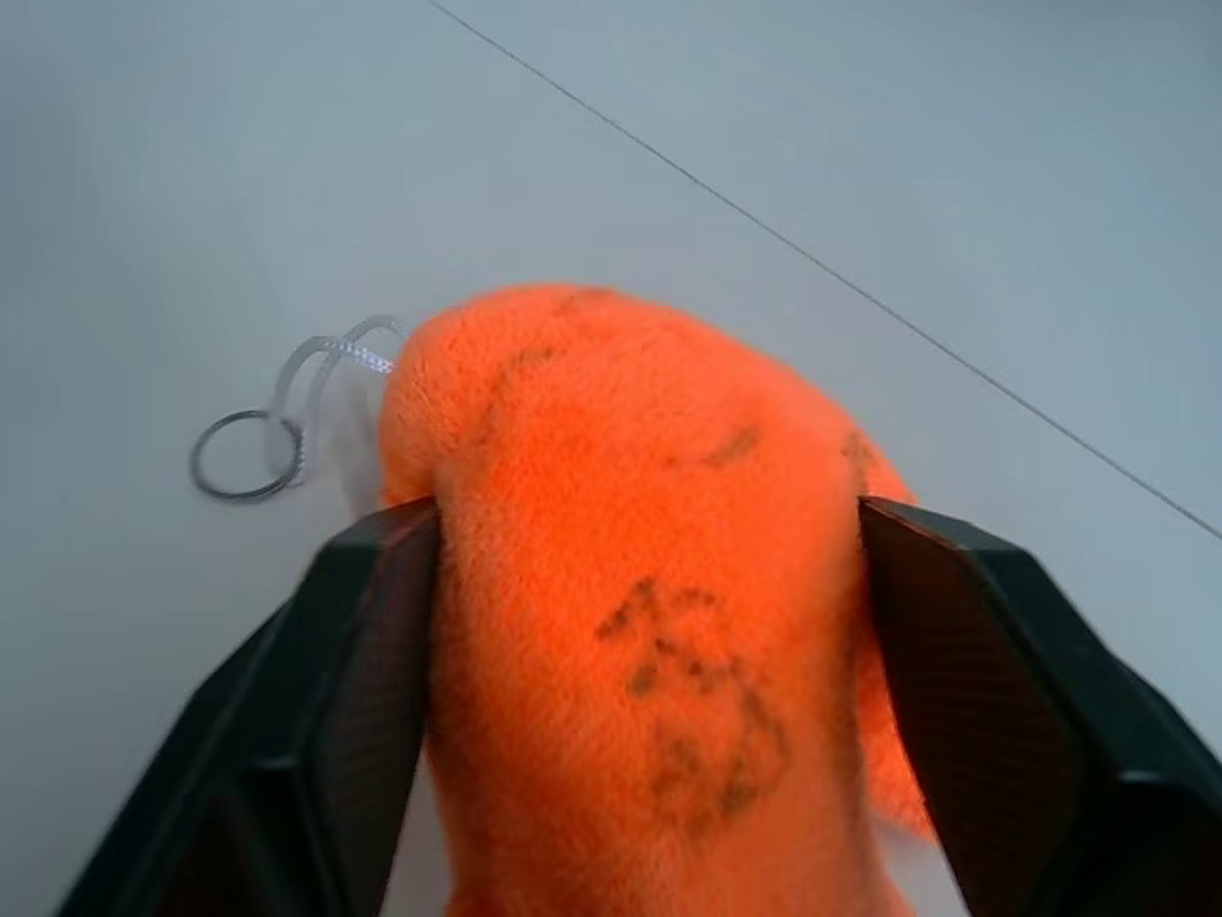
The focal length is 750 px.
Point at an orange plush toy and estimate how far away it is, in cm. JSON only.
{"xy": [663, 740], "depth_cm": 7.1}
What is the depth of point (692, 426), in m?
0.09
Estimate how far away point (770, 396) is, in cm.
9.7
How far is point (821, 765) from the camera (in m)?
0.08
